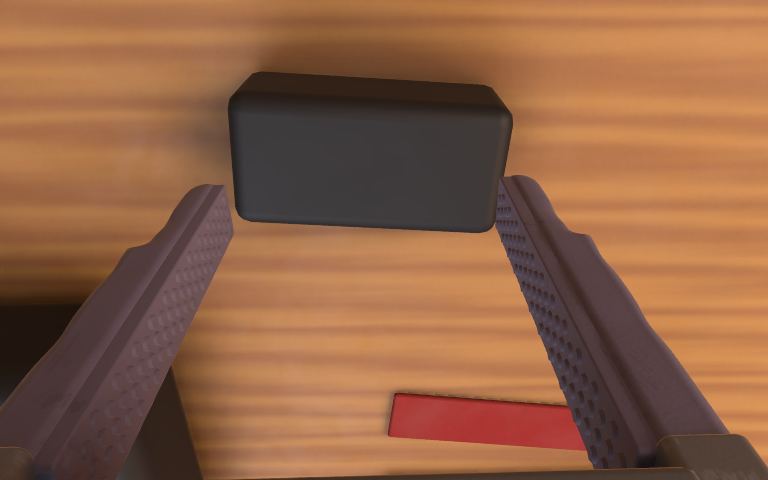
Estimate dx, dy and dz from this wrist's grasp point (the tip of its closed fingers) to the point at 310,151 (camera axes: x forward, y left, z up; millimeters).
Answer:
(62, 24, 26)

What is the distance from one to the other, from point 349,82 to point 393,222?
0.215 feet

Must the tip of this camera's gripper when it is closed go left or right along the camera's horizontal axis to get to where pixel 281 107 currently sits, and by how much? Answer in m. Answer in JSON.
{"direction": "left", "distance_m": 0.035}

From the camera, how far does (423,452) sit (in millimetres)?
392

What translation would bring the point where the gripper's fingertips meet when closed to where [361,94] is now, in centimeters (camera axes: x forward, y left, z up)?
(6.1, 0.3, 5.0)

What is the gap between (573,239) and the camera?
12.7 cm

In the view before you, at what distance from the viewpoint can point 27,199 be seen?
0.963 ft

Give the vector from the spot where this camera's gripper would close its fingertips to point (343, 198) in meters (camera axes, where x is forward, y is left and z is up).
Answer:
(0.073, 0.011, 0.008)

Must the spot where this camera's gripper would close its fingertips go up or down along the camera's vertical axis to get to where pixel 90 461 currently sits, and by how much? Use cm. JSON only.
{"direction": "down", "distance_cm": 4.5}

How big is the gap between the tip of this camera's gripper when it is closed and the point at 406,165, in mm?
70

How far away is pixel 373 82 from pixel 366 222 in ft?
0.209

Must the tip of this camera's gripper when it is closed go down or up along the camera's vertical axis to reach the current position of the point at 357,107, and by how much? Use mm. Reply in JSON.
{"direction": "up", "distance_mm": 43}

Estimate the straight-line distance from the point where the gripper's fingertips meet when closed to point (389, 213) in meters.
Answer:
0.077

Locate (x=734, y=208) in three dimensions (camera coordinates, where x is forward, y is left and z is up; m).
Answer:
(0.301, -0.191, 0.017)

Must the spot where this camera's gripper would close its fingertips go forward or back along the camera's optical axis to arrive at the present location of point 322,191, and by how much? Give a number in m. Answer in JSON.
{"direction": "forward", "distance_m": 0.071}

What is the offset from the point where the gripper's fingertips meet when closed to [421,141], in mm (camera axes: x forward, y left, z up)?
(60, -22, 30)

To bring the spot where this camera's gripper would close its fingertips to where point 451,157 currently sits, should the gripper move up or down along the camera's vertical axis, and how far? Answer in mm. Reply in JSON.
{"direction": "up", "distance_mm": 24}

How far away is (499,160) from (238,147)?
110 mm

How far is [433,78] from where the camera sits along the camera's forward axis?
265 mm

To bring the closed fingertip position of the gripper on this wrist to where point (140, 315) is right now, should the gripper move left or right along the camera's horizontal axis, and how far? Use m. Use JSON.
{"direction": "left", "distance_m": 0.041}
